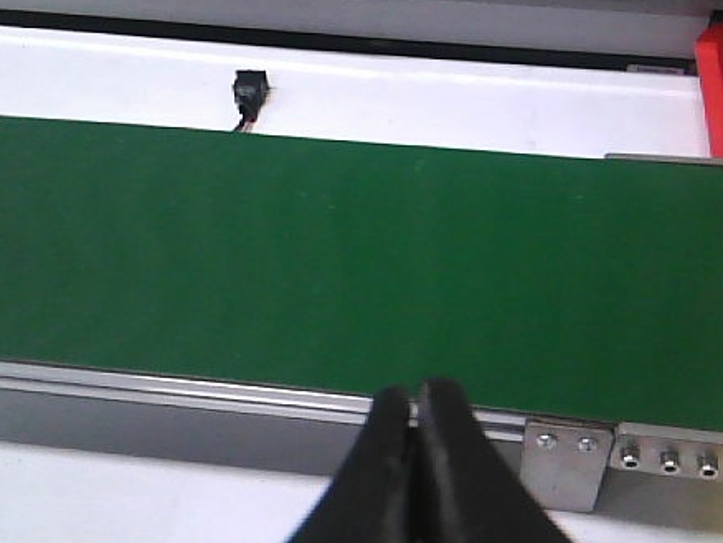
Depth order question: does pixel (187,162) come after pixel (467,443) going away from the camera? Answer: yes
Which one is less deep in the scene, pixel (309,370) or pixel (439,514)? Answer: pixel (439,514)
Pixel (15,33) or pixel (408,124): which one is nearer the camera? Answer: pixel (408,124)
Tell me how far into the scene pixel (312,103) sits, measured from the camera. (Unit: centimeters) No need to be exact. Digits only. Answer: 55
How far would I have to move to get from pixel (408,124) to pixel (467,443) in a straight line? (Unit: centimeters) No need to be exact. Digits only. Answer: 45
